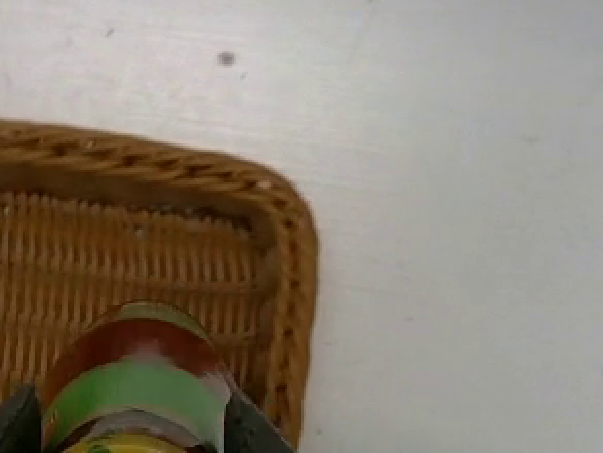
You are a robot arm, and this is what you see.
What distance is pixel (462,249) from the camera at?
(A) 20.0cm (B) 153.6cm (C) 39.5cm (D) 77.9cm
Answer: (C)
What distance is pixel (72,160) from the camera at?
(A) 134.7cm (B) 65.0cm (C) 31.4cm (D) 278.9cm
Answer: (C)
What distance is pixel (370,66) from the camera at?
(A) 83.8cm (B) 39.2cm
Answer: (B)
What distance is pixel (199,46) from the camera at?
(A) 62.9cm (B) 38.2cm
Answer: (B)
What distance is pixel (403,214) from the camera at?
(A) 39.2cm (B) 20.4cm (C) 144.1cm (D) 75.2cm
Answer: (A)
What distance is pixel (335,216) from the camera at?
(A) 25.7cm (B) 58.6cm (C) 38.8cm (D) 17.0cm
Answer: (C)
